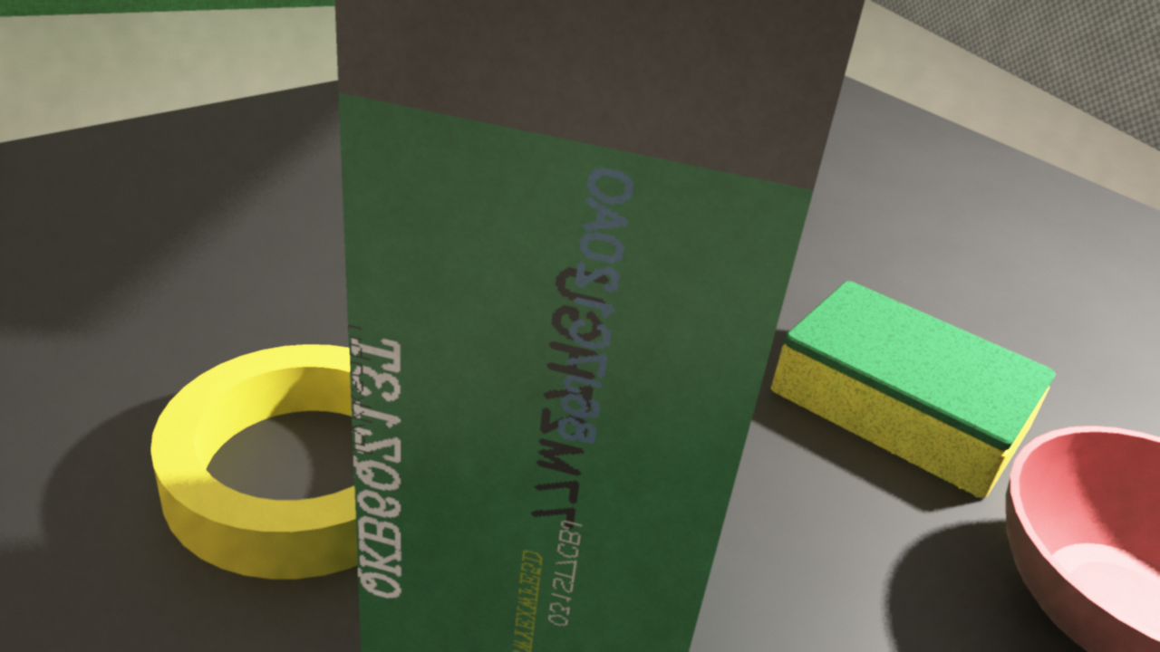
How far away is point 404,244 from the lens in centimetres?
12.0

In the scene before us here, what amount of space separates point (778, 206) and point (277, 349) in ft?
1.112

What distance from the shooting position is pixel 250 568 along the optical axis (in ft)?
1.117

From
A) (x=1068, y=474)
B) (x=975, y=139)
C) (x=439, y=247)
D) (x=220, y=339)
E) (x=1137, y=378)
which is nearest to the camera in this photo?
(x=439, y=247)

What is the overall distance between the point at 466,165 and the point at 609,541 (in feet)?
0.193

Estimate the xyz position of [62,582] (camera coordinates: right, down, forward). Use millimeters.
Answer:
(-176, 87, 333)

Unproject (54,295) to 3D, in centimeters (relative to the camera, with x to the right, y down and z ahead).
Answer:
(-24.8, -1.4, 46.3)

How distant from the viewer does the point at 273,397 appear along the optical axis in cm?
40.5

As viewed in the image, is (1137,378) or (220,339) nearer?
(220,339)

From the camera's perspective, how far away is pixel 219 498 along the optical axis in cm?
33.9

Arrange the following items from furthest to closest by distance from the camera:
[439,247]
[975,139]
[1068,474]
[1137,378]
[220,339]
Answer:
[975,139] → [1137,378] → [220,339] → [1068,474] → [439,247]

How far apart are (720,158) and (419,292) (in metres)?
0.043

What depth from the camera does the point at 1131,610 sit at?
1.203ft

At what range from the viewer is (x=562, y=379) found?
126mm

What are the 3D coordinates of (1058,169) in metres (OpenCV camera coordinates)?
(0.347, -0.113, 0.709)

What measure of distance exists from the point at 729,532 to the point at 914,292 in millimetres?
231

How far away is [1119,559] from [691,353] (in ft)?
1.140

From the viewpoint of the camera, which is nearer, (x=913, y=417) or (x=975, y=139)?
(x=913, y=417)

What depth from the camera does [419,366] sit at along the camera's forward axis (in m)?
0.130

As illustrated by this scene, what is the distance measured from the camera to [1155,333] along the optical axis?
0.538 meters

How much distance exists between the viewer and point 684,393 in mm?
122

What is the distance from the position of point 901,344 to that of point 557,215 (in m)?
0.362
